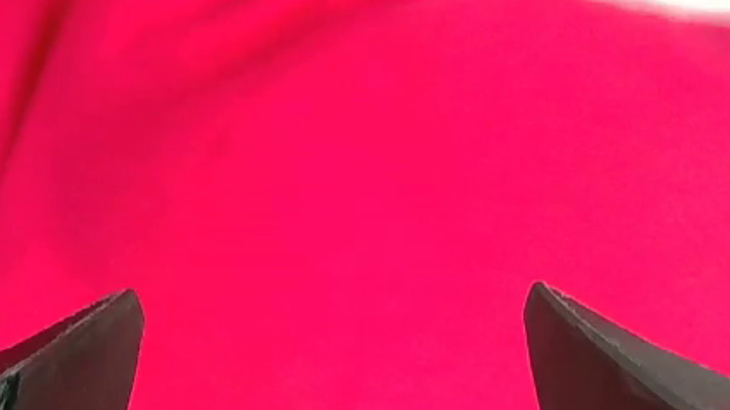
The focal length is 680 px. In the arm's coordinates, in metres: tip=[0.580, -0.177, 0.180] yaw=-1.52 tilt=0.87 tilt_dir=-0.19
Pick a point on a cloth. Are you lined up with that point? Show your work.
Cloth: pixel (64, 86)
Going straight down, the gripper lands at: (238, 243)
Gap right in the image: about -0.071 m
Gap up in the image: about 0.066 m
Image right, in the arm's axes = (cos(yaw), sin(yaw)) = (cos(-1.52), sin(-1.52)) = (0.051, -0.999)
Image up, in the arm's axes = (-sin(yaw), cos(yaw)) = (0.999, 0.051)
Move = gap right * image right + gap up * image up = -0.071 * (0.051, -0.999) + 0.066 * (0.999, 0.051) = (0.062, 0.074) m
New position = tip + move = (0.580, -0.177) + (0.062, 0.074) = (0.642, -0.103) m
Length of the move = sqrt(0.062^2 + 0.074^2) = 0.097 m
Lined up (within 0.02 m)? 0.097 >= 0.02, so no
